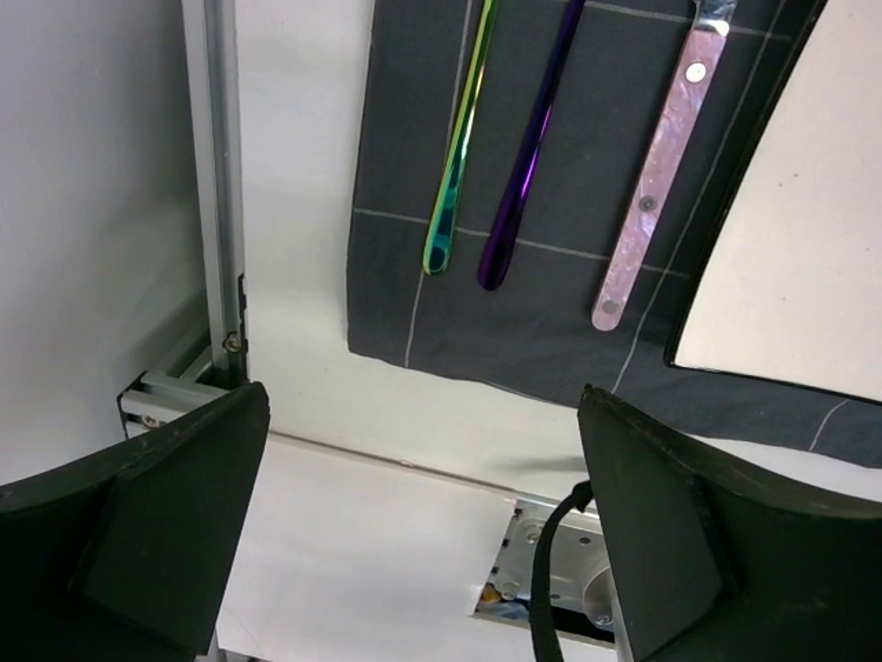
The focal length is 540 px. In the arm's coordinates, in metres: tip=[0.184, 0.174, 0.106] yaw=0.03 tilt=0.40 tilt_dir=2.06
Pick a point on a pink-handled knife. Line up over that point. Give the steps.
Pink-handled knife: pixel (706, 42)
Where the gripper would land: (471, 262)
Error right in the image ≈ 0.078 m
Error up in the image ≈ 0.085 m
Image right, in the arm's axes = (cos(yaw), sin(yaw)) = (cos(0.03), sin(0.03)) = (1.000, 0.030)
Image up, in the arm's axes = (-sin(yaw), cos(yaw)) = (-0.030, 1.000)
Move = error right · image right + error up · image up = 0.078 · (1.000, 0.030) + 0.085 · (-0.030, 1.000) = (0.075, 0.087) m
Goal = tip + move = (0.184, 0.174) + (0.075, 0.087) = (0.259, 0.261) m
Distance to move = √(0.075² + 0.087²) = 0.115 m
Lined up before moving (within 0.02 m)? 0.115 ≥ 0.02, so no
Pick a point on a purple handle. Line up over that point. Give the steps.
Purple handle: pixel (503, 235)
Where the gripper would land: (471, 262)
Error right in the image ≈ 0.013 m
Error up in the image ≈ 0.014 m
Image right, in the arm's axes = (cos(yaw), sin(yaw)) = (cos(0.03), sin(0.03)) = (1.000, 0.030)
Image up, in the arm's axes = (-sin(yaw), cos(yaw)) = (-0.030, 1.000)
Move = error right · image right + error up · image up = 0.013 · (1.000, 0.030) + 0.014 · (-0.030, 1.000) = (0.013, 0.014) m
Goal = tip + move = (0.184, 0.174) + (0.013, 0.014) = (0.197, 0.188) m
Distance to move = √(0.013² + 0.014²) = 0.019 m
Lined up before moving (within 0.02 m)? 0.019 < 0.02, so yes
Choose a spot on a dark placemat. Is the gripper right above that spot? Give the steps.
Dark placemat: pixel (525, 338)
Where the gripper would land: (471, 262)
Error right in the image ≈ 0.026 m
Error up in the image ≈ -0.035 m
Image right, in the arm's axes = (cos(yaw), sin(yaw)) = (cos(0.03), sin(0.03)) = (1.000, 0.030)
Image up, in the arm's axes = (-sin(yaw), cos(yaw)) = (-0.030, 1.000)
Move = error right · image right + error up · image up = 0.026 · (1.000, 0.030) + (-0.035) · (-0.030, 1.000) = (0.027, -0.034) m
Goal = tip + move = (0.184, 0.174) + (0.027, -0.034) = (0.211, 0.140) m
Distance to move = √(0.027² + (-0.034)²) = 0.043 m
Lined up (within 0.02 m)? 0.043 ≥ 0.02, so no
